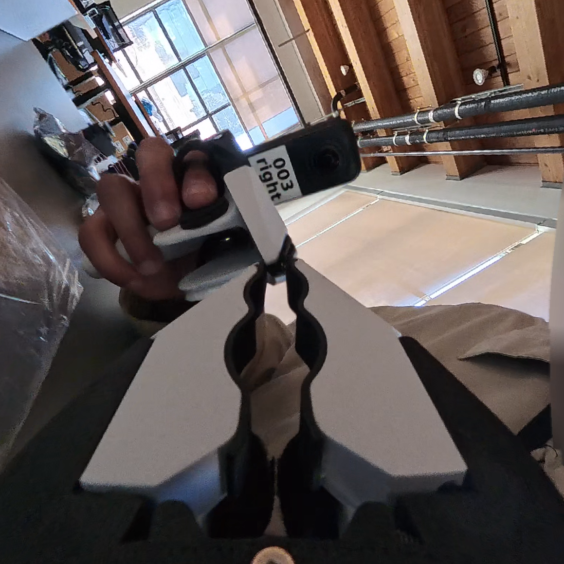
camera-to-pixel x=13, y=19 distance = 18.2 in
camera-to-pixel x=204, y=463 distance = 2.6 in
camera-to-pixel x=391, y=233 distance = 156.0 in
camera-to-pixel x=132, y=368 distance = 3.4 in
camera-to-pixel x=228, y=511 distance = 8.3 in
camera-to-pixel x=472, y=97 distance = 126.4 in
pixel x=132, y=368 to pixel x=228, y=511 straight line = 6.5 in
